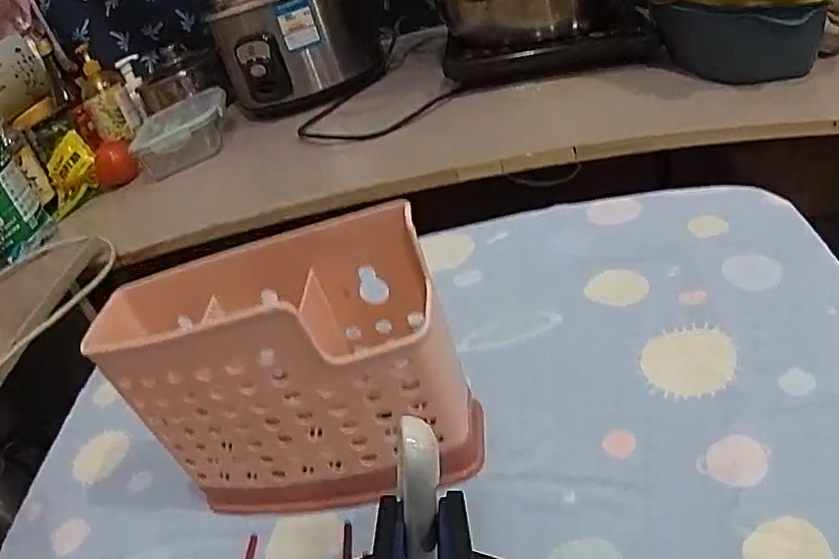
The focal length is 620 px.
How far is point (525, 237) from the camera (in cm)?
51.3
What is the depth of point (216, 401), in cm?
30.8
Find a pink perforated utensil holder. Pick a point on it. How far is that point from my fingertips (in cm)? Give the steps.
Where the fingertips would meet: pixel (428, 533), depth ≈ 12.9 cm
Pink perforated utensil holder: pixel (276, 364), depth ≈ 28.8 cm
Ahead = object depth − fingertip depth = 28.8 − 12.9 = 15.9 cm
Right of the fingertips ≈ -7.0 cm
Down from the fingertips ≈ -3.5 cm
Total distance = √(ahead² + right² + down²) = √(15.9² + (-7.0)² + (-3.5)²) = 17.7 cm
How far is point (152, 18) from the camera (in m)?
1.027
